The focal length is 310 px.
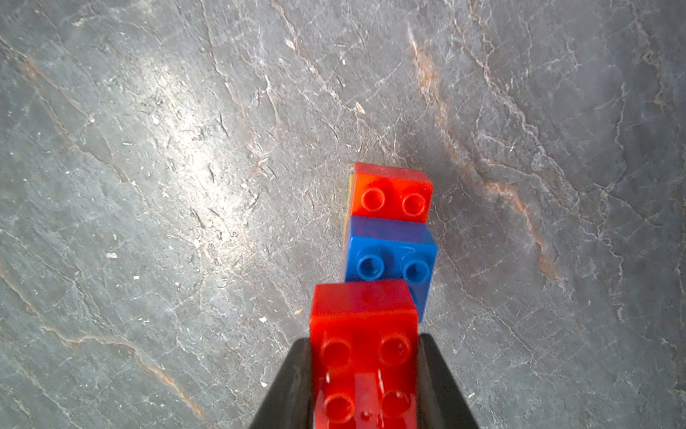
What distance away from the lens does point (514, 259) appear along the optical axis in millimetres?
195

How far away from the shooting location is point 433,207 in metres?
0.18

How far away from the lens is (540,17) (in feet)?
0.48

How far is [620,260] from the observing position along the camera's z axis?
7.57 inches

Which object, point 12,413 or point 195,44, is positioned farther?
point 12,413

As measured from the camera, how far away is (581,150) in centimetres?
16.9

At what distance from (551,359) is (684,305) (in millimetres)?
94

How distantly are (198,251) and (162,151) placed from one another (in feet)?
0.20

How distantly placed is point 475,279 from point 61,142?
258mm

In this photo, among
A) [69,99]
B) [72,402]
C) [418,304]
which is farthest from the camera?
[72,402]

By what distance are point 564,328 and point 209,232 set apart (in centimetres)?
24.6

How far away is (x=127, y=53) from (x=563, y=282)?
11.28 inches

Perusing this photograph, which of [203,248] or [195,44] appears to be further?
[203,248]

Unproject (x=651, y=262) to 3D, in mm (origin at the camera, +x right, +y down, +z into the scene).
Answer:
(201, 29, 192)

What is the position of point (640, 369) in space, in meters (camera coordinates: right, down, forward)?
(0.218, 0.106, 0.222)

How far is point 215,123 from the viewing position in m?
0.17

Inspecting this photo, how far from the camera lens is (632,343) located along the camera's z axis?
214mm

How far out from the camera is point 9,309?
0.23 meters

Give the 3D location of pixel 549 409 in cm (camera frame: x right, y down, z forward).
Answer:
(15.9, 13.9, 23.9)

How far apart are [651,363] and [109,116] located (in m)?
0.39

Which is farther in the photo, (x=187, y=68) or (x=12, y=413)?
(x=12, y=413)

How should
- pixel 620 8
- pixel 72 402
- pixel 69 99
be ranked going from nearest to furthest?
1. pixel 620 8
2. pixel 69 99
3. pixel 72 402

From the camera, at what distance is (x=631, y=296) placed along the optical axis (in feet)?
0.66
